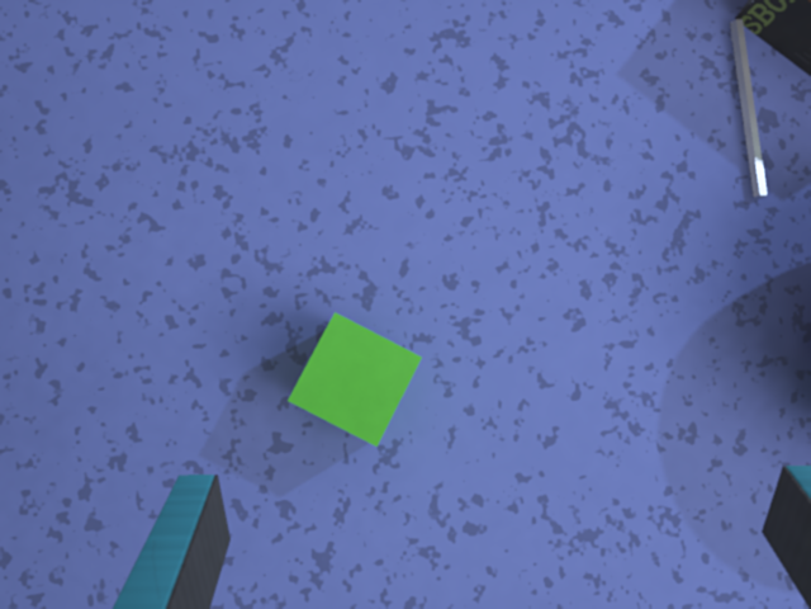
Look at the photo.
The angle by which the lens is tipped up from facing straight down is 8°.
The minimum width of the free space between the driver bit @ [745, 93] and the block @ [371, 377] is 0.15 metres.
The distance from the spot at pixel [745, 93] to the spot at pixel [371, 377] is 0.20 metres.
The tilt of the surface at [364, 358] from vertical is 90°.
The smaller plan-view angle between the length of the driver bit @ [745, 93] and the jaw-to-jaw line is 87°.
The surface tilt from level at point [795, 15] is 90°.
